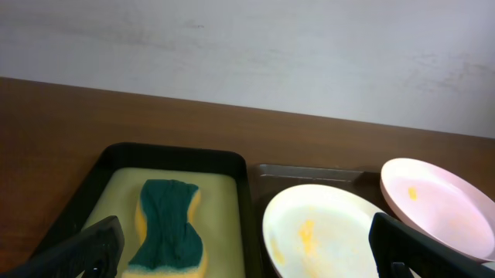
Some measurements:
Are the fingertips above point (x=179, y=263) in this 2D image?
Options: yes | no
yes
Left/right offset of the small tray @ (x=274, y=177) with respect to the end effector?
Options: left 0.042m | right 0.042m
right 0.042m
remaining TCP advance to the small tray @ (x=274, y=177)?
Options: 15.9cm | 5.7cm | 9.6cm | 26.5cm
26.5cm
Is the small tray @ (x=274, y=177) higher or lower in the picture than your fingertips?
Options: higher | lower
higher
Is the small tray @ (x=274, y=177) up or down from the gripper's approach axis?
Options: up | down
down
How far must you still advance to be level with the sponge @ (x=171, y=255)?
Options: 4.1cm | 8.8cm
8.8cm
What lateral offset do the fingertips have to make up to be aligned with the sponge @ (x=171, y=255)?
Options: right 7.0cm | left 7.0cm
left 7.0cm
